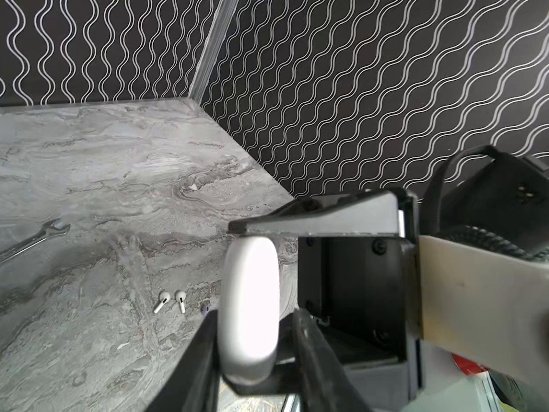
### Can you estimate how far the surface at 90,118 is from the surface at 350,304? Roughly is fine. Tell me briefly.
Looks like 25 inches.

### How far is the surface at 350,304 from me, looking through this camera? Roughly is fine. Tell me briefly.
Roughly 5 inches from the viewpoint.

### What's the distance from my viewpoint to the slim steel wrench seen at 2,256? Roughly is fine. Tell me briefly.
Roughly 11 inches from the viewpoint.

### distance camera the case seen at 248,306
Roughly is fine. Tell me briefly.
About 3 inches from the camera.

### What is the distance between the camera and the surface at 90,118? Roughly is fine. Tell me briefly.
Roughly 20 inches from the viewpoint.

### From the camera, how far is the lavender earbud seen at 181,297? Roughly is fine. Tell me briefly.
Estimated at 15 inches.

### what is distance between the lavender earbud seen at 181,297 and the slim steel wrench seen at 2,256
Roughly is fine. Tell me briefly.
About 10 inches, straight-line.

